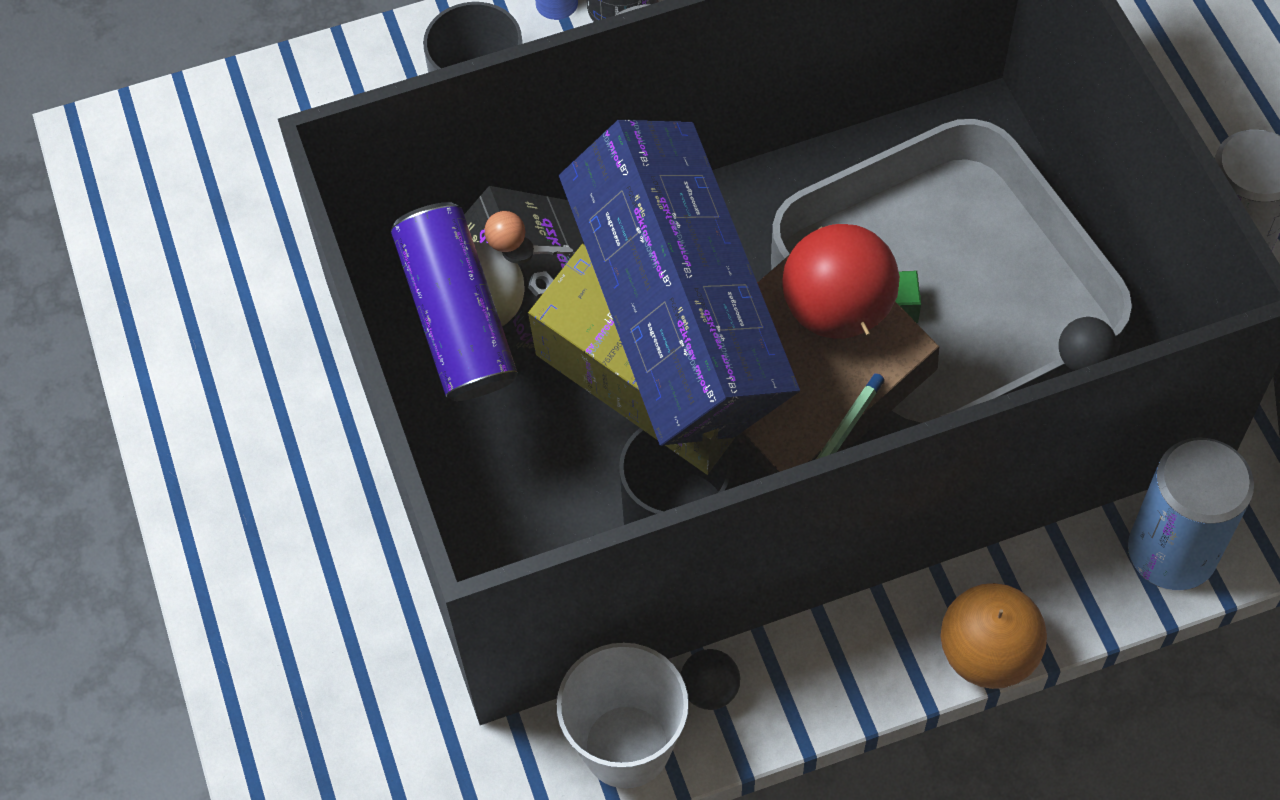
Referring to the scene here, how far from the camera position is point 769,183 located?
1.707 meters

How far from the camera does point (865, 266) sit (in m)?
1.426

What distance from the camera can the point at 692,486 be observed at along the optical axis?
1.570m

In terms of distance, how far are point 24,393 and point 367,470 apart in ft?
2.914

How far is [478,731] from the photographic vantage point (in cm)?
148.8

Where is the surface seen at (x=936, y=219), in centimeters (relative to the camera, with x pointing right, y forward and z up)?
(23.9, 168.1, 14.6)

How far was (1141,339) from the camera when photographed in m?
1.625

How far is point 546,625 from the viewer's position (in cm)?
138.2

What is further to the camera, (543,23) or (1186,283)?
(543,23)

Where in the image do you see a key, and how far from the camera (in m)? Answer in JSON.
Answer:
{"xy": [530, 250], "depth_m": 1.524}

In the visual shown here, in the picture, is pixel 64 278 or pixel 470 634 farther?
pixel 64 278

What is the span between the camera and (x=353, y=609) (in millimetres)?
1537

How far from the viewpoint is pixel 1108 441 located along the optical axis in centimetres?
145.9

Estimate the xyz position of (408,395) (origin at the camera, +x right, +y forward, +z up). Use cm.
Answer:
(-18.0, 162.0, 0.4)

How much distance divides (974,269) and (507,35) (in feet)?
1.414

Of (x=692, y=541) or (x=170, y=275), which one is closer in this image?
(x=692, y=541)

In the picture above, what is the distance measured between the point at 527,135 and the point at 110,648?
0.889m

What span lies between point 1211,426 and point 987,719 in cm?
68.9
